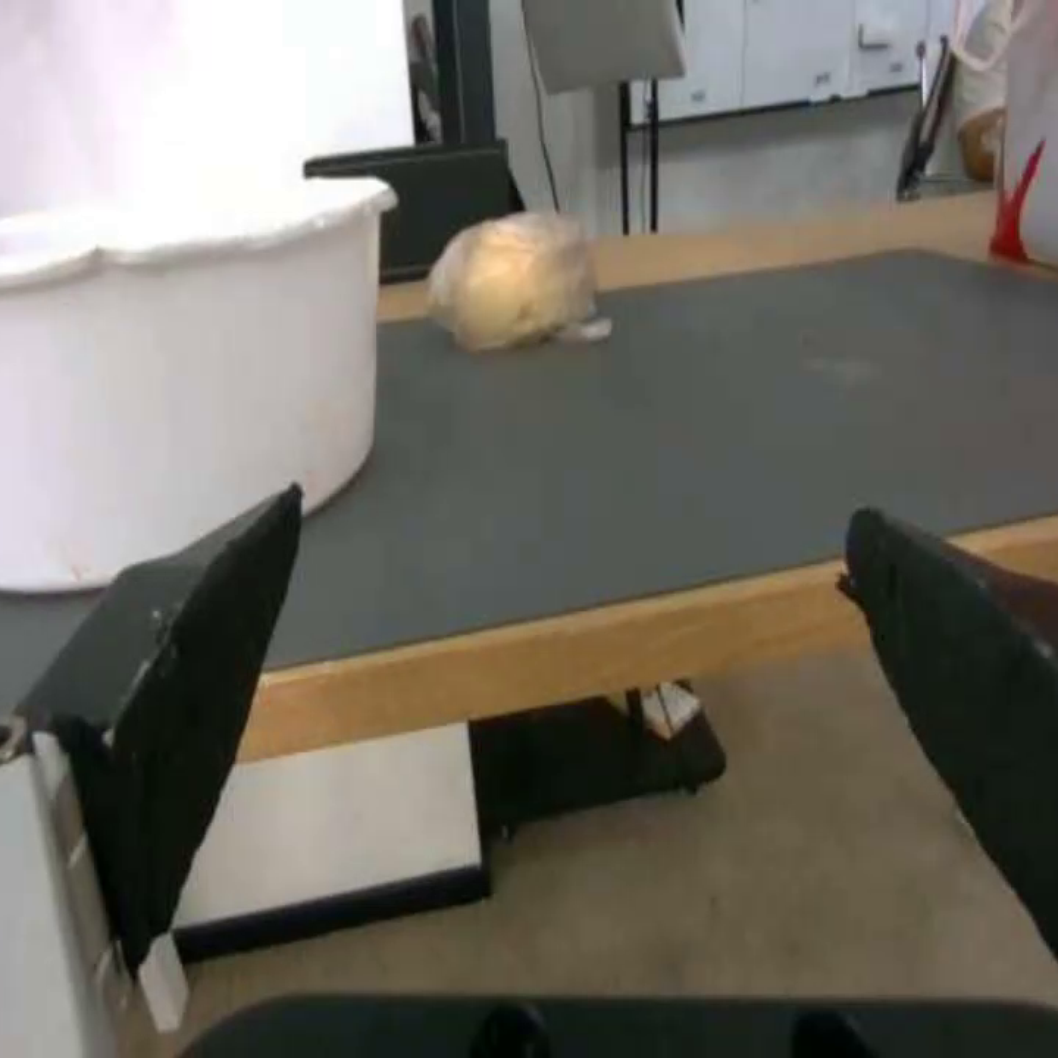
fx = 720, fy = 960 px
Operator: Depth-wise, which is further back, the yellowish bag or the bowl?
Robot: yellowish bag
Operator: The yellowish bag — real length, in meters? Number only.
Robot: 0.118
